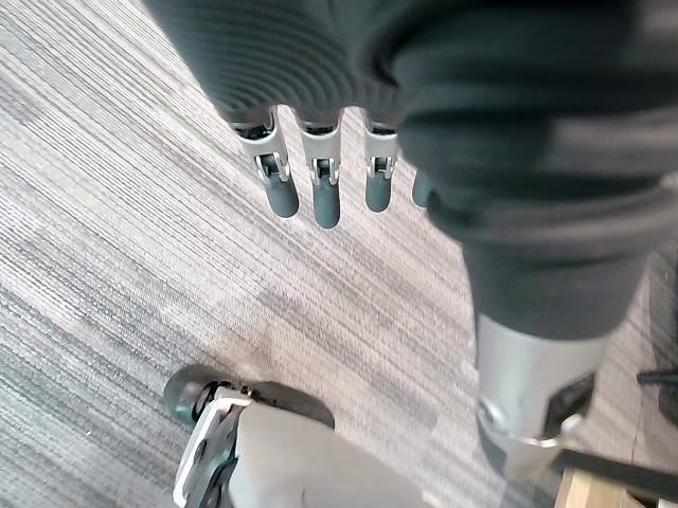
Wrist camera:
[INFO] 3D dist point (641, 52) to point (78, 71) (millimetres): 565
[INFO] sensor-to-point (601, 370) distance (millimetres): 547
[INFO] camera-nearest of point (641, 52) and point (107, 43): point (641, 52)
[INFO] camera range to point (105, 122) (millimetres): 402
[INFO] measured depth of point (452, 303) (millimetres): 485
[INFO] nearer the camera, point (412, 80) or point (78, 71): point (412, 80)
